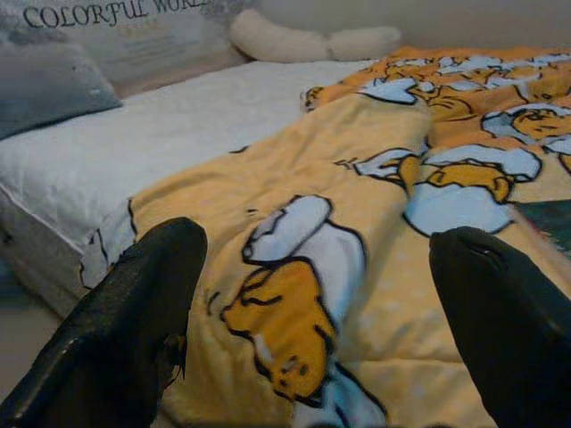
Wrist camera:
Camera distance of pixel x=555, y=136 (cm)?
54.7cm.

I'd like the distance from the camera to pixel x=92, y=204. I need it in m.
It's roughly 0.646m from the lens.

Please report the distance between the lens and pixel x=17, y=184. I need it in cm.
Estimated at 80.7cm.

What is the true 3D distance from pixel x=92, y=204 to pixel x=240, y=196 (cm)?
Roughly 32.1cm.

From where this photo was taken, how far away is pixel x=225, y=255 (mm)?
Looks like 411mm.

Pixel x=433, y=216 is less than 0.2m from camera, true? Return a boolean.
false

